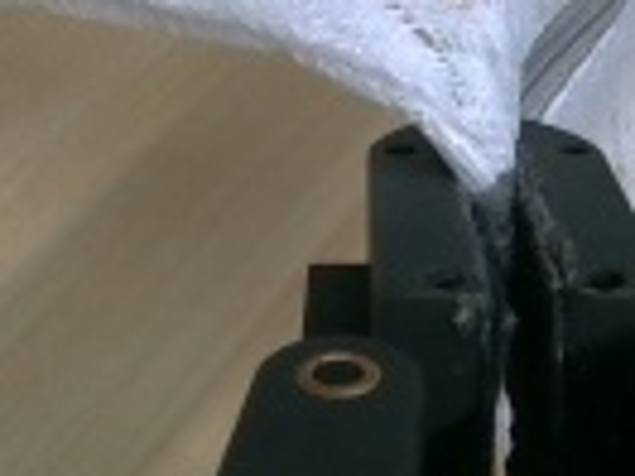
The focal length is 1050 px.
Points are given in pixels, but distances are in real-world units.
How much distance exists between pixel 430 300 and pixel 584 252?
0.54 inches

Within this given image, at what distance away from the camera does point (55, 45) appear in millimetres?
170

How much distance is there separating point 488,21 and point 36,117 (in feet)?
0.27

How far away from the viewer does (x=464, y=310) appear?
8.0 cm

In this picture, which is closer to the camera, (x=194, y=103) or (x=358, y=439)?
(x=358, y=439)

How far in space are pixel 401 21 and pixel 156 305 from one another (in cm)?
7.2

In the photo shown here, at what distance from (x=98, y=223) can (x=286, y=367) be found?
0.09 meters

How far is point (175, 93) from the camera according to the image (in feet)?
0.57

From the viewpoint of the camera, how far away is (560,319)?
0.258ft

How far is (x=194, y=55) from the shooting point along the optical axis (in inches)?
6.97

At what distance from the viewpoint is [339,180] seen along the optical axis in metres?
0.18

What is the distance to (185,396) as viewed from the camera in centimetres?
15.9

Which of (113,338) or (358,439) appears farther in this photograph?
(113,338)

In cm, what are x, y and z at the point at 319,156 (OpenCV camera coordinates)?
(0.1, -1.4, 17.8)

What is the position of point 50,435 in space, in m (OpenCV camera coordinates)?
(-0.037, 0.027, 0.151)

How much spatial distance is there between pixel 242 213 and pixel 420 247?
86 mm

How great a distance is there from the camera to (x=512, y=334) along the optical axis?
9.2 centimetres

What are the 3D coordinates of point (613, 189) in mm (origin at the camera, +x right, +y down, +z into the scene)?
(27, -4, 94)

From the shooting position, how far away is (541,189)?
9.4 centimetres
